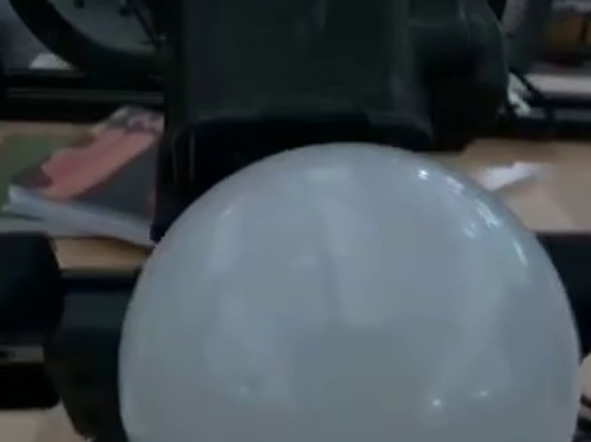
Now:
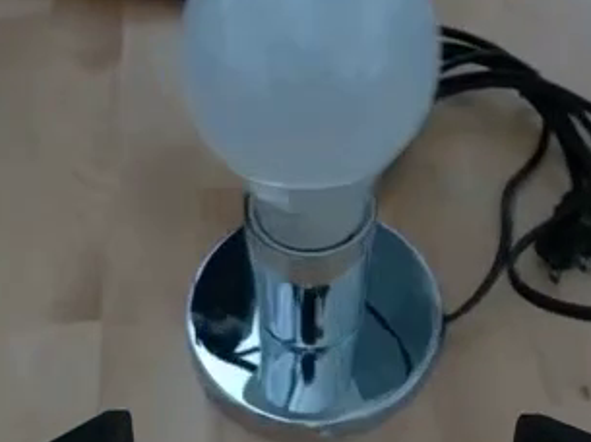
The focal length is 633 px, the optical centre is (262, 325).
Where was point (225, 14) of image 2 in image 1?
moved
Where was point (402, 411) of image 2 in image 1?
out of view
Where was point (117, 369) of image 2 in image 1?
out of view
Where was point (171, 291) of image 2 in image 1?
out of view
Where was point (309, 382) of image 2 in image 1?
out of view
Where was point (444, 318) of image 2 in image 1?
out of view
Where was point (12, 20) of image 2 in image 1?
hidden
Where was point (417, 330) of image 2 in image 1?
out of view
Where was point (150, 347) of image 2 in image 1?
out of view
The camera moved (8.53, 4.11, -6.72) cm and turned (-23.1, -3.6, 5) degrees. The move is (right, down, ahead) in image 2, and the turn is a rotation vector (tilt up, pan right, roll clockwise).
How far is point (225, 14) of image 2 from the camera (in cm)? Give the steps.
In image 1: it moved, so can't triangulate
Depth by eye: about 13.2 cm
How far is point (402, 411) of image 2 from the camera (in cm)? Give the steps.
In image 1: out of view, so can't triangulate
Depth by eye: about 24.3 cm
